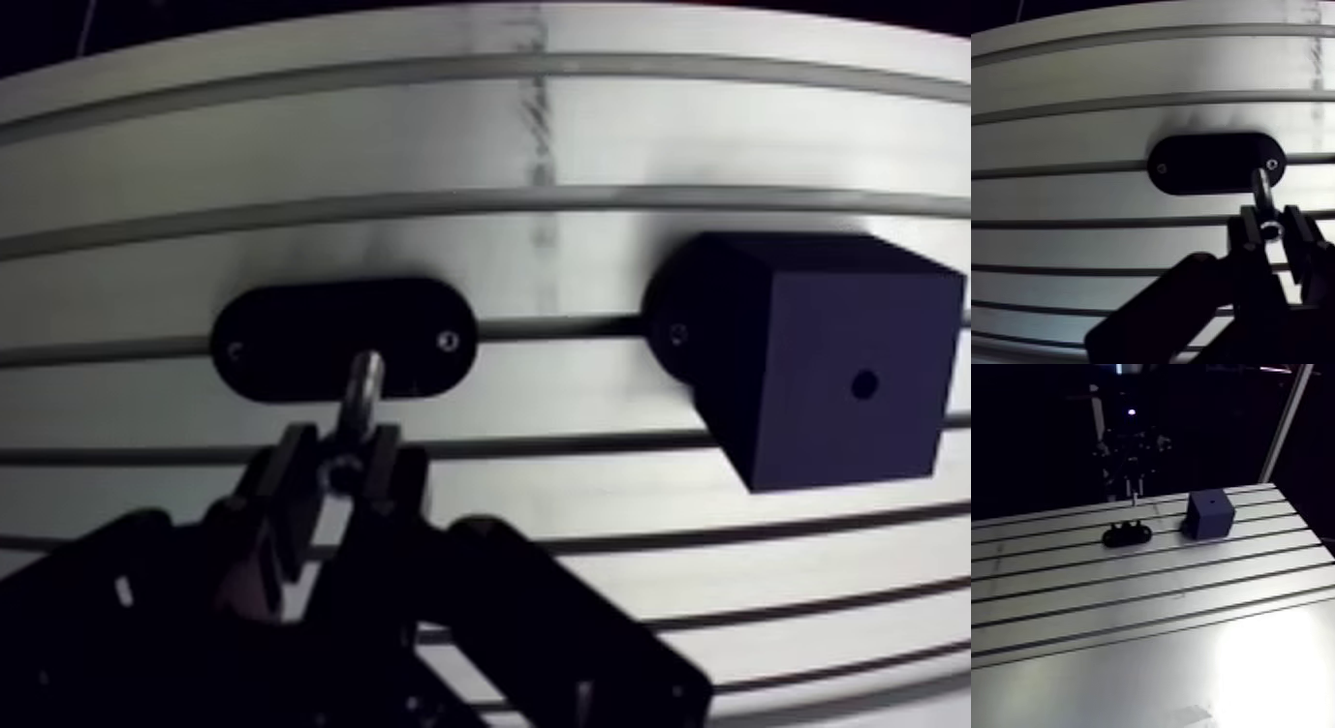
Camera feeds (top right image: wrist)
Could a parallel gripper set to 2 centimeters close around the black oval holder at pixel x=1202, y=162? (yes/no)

No.

